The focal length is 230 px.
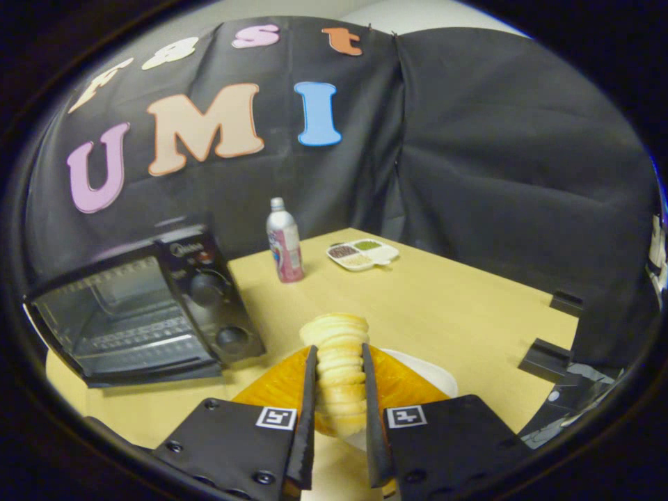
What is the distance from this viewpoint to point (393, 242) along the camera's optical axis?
632 mm

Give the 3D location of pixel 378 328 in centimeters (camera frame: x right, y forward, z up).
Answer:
(6.4, 30.5, -12.9)

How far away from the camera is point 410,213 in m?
0.945

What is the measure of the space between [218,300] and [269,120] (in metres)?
0.656

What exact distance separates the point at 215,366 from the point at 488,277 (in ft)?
1.686

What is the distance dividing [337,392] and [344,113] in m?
0.892

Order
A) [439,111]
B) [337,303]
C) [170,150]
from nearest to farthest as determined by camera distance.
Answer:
[337,303], [170,150], [439,111]

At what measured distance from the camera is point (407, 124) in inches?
31.12

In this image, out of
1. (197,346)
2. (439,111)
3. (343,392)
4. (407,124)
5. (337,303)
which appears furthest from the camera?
(407,124)

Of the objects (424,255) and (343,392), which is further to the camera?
(424,255)

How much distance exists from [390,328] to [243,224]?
0.556 metres

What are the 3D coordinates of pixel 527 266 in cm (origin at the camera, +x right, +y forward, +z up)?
(68.5, 58.9, -5.7)

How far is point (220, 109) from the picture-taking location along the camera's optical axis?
0.491 meters

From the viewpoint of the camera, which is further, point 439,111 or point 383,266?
point 439,111

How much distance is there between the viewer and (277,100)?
565 mm

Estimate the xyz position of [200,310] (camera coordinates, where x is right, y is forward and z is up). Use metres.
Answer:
(-0.137, 0.195, -0.068)

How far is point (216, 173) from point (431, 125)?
0.797m

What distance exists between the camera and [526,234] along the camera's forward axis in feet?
1.866

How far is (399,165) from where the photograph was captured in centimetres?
90.5

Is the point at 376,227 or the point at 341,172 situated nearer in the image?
the point at 341,172

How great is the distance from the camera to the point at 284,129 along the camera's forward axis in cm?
61.9

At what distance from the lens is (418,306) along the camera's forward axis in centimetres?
34.7

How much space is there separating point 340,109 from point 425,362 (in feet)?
2.860
